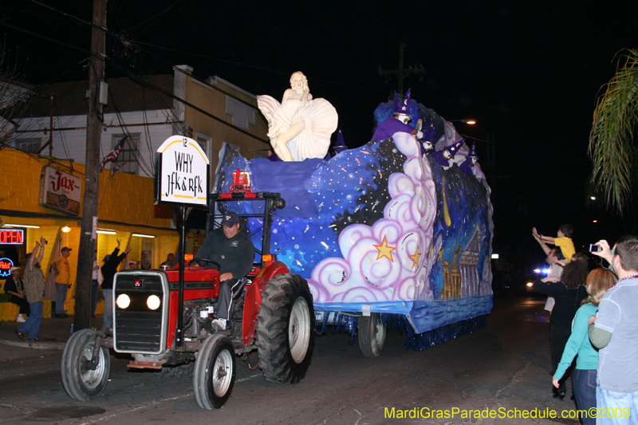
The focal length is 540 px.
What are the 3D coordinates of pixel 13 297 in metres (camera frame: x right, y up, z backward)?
(-6.50, -1.82, -11.45)

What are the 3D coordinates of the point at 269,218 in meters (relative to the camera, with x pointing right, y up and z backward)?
(-0.70, -0.09, -7.59)

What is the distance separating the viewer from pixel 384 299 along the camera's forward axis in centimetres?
830

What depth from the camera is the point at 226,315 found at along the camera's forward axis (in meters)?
6.35

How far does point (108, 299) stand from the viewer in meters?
11.6

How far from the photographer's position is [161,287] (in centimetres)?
578

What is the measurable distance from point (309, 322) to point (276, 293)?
114cm

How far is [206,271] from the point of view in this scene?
651 centimetres

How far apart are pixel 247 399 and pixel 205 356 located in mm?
1094

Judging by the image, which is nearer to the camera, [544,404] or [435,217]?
[544,404]

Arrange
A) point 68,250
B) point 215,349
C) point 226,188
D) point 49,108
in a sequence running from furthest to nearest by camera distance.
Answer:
point 49,108 > point 68,250 > point 226,188 > point 215,349

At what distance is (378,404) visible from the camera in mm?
6125

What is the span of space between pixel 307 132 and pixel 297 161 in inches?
36.0

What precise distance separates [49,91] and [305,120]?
61.7ft

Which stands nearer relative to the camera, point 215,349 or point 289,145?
point 215,349

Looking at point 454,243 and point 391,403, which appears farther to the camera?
point 454,243

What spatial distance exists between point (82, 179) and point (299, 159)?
7.57 m

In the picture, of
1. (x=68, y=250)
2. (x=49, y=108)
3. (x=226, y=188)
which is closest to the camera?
(x=226, y=188)

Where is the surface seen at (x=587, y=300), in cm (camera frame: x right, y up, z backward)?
(236, -77, -472)

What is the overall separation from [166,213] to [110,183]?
99.3 inches

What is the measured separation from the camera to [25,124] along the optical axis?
22094mm

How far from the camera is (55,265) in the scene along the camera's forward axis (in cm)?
1369

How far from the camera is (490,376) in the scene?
25.5ft
